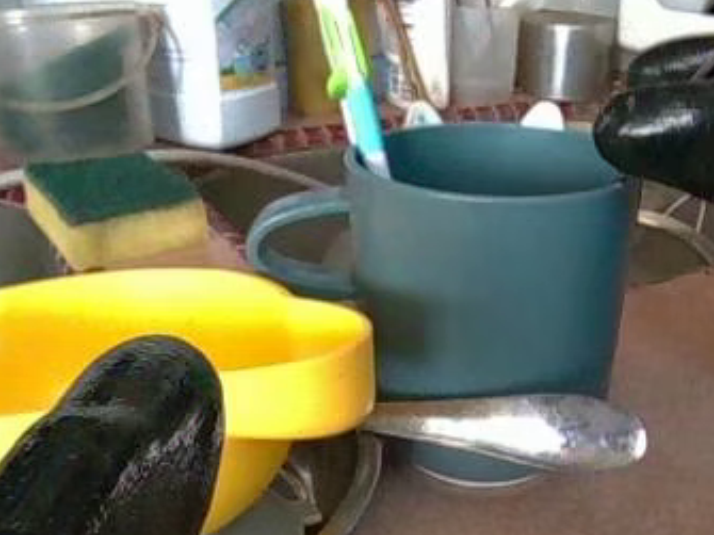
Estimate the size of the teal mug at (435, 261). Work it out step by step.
Actual span ≈ 10.3 cm
Edges: (252, 261), (625, 261)
Span in the image = 625 - 252 = 373 px
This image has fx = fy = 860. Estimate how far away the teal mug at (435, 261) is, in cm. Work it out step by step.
Depth = focal length * actual span / span in the image = 860 * 10.3 / 373 = 23.7 cm
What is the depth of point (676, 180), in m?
0.196
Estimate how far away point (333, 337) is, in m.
0.205
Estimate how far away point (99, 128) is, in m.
0.519
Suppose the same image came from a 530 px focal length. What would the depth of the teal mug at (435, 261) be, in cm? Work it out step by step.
Depth = focal length * actual span / span in the image = 530 * 10.3 / 373 = 14.6 cm
